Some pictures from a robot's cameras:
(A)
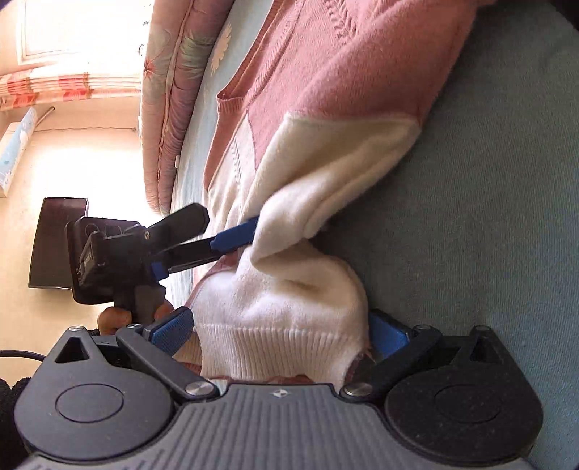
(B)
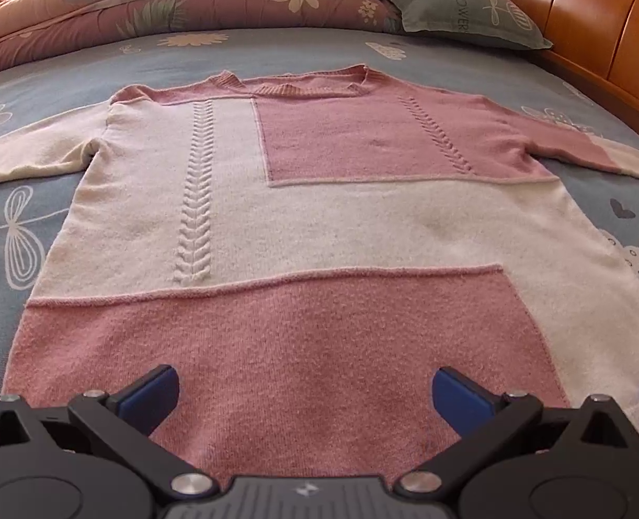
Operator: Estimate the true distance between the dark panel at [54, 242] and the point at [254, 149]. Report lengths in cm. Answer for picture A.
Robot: 200.1 cm
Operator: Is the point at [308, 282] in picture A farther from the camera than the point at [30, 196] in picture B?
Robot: no
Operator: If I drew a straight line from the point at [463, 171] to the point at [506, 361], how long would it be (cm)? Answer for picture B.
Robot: 19.5 cm
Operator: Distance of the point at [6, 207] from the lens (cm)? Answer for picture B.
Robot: 25.2 cm
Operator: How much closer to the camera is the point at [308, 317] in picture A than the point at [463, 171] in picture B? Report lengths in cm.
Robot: 20.9 cm
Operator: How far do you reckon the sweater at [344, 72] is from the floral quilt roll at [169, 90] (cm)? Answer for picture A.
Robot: 91.7 cm
